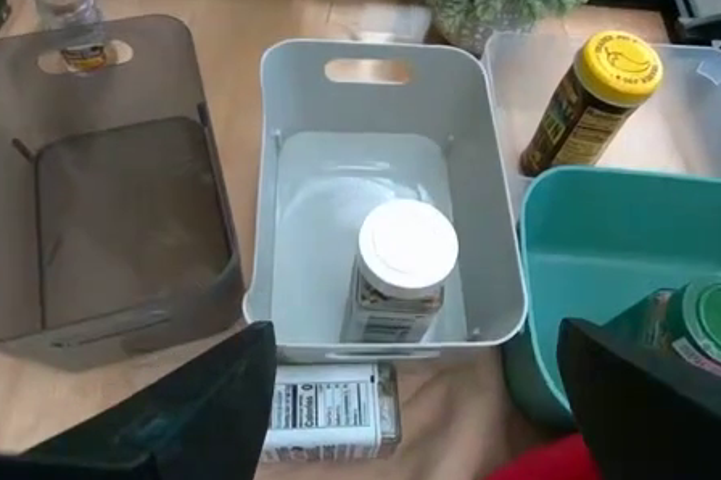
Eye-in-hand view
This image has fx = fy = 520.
Input: Measured horizontally, which is nearer the left border of the photo: the white-lid jar at pixel (407, 273) or the yellow-lid jar at pixel (589, 100)?
Output: the white-lid jar
Input: If the yellow-lid jar at pixel (589, 100) were mistakenly moved to exactly where the white-lid jar at pixel (407, 273) is, would it shift to the left or right?
Output: left
Input: Which of the yellow-lid jar at pixel (589, 100) or the green-lid jar at pixel (718, 329) would a wiper moving upward from the image's bottom border reach sooner?
Output: the green-lid jar
Input: If a curtain were drawn across the photo starting from the right edge, would the teal bin at pixel (573, 237) be hidden before the centre is?
Output: yes
Input: Assuming x increases rightward, does the green-lid jar at pixel (718, 329) have a larger x-coordinate than the image's centre pixel?
Output: yes
